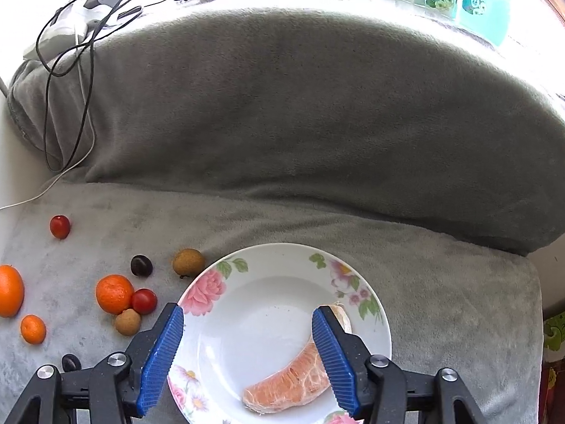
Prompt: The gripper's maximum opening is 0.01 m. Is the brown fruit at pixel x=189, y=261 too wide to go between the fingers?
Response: yep

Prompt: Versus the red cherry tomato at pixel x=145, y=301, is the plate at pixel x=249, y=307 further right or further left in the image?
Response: right

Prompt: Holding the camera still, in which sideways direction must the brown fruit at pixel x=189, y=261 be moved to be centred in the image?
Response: right

